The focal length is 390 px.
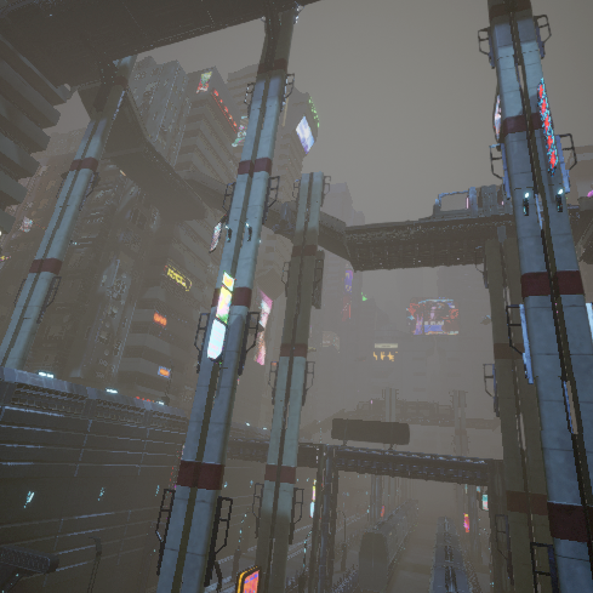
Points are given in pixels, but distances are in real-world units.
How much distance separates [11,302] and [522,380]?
5260cm

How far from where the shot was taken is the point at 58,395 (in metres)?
25.0

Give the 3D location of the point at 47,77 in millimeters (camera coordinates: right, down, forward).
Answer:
(-22473, -19810, 36110)

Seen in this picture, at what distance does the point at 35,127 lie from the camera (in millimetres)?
36325

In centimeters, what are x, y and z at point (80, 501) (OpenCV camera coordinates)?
(-1428, 1361, 2576)

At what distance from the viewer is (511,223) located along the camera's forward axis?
3044 centimetres

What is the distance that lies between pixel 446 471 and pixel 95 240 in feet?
138

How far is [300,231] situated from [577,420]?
2546cm

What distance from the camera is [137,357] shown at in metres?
45.5

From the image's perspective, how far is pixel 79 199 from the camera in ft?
97.9

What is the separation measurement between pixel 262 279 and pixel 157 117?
114ft

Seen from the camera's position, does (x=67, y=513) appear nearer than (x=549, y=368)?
No

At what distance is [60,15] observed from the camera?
31373 millimetres

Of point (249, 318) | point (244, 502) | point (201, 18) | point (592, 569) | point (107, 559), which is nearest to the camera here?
point (592, 569)

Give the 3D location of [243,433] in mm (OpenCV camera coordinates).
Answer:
(-6532, 16891, 47471)

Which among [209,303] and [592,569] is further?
[209,303]

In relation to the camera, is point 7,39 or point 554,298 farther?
point 7,39

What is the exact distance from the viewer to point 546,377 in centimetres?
1491

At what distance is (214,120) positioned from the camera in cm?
6175

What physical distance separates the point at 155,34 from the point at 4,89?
1479 centimetres

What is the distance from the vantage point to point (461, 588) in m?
24.5

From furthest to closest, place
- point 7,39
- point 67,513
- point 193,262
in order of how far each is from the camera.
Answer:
point 193,262 > point 7,39 > point 67,513

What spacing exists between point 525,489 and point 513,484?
0.87 meters
